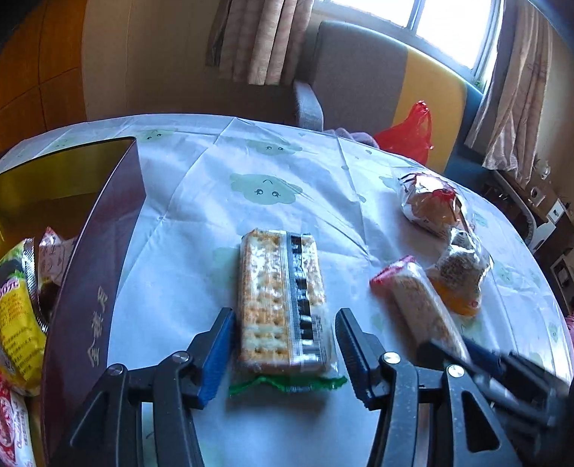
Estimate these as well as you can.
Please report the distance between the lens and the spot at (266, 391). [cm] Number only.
9.6
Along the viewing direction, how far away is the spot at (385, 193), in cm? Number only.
25.6
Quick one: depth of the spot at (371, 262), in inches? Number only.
6.9
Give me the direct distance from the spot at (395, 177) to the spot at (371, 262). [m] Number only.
0.185
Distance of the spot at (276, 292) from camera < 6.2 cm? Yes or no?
No
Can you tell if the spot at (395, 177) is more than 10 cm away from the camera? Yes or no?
Yes
